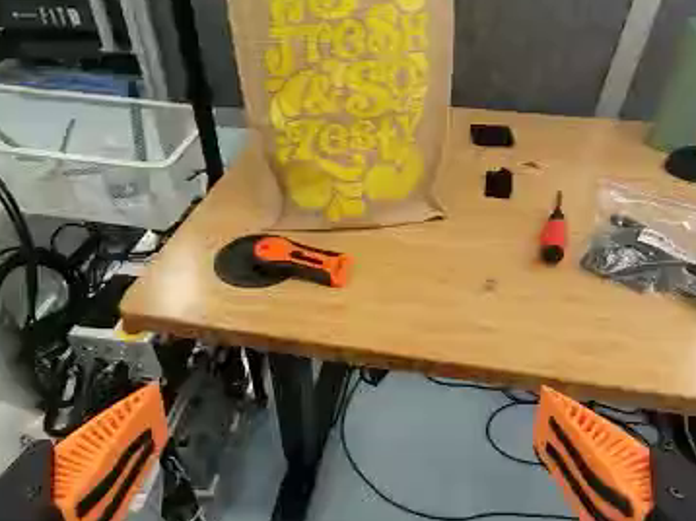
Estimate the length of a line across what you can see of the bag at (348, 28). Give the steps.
True span: about 21.5 cm
Edge pixels: (234, 33), (452, 25)
Span in the image = sqrt((452 - 234)^2 + (33 - 25)^2) = 218 px
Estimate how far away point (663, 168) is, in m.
0.680
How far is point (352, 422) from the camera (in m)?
1.166
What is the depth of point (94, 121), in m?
0.815
